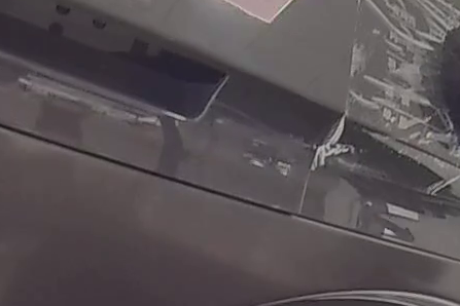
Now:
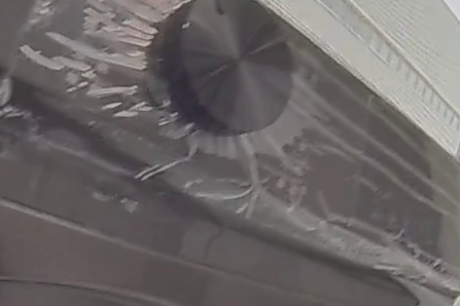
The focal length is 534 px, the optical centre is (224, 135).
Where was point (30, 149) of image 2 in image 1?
[352, 180]
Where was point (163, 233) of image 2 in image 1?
[445, 241]
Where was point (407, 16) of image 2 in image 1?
out of view
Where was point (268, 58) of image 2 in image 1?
out of view
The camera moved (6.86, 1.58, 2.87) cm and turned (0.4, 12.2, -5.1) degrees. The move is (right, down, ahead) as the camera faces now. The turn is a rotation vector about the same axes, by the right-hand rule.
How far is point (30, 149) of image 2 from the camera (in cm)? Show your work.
In image 1: (352, 180)
Lens distortion: too large to triangulate
Depth ≈ 17.3 cm
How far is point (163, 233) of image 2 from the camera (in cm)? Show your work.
In image 1: (445, 241)
Lens distortion: too large to triangulate
Depth ≈ 21.1 cm
